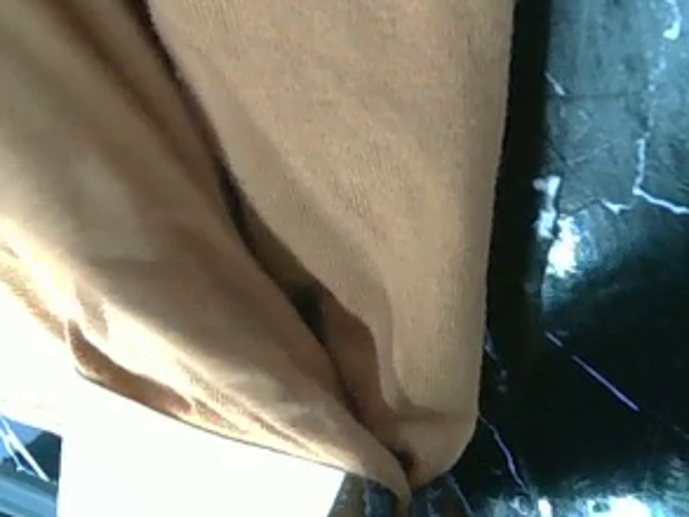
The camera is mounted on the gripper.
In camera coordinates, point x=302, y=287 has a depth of 5.1 inches.
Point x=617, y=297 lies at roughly 4.1 inches from the camera.
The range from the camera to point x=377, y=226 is 4.5 inches.
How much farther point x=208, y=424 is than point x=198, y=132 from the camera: 0.8 inches.
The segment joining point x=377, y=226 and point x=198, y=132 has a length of 1.2 inches.
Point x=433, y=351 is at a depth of 4.6 inches.
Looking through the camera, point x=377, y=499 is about 4.9 inches away.
